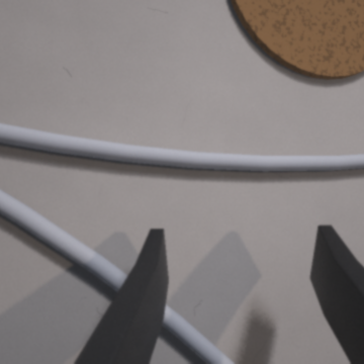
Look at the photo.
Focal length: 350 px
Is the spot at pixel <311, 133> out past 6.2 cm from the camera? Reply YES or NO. YES.
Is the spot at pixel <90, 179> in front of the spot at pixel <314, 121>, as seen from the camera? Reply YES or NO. YES.
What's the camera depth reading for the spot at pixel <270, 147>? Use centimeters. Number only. 14.9
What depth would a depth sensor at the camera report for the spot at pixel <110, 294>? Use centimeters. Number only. 12.9
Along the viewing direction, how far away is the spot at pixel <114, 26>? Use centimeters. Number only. 14.0
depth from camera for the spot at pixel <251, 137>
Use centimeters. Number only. 14.7
